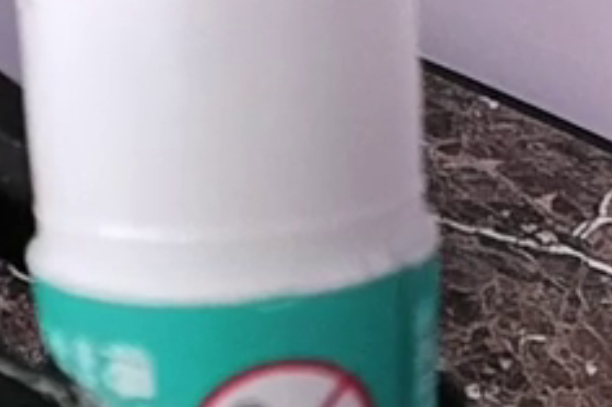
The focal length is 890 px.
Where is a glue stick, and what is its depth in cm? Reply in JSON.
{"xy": [232, 257], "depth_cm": 4.1}
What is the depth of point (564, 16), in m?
0.594
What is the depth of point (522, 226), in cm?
55.3
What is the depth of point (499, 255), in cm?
54.0
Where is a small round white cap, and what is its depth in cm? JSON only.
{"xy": [213, 92], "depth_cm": 4.0}
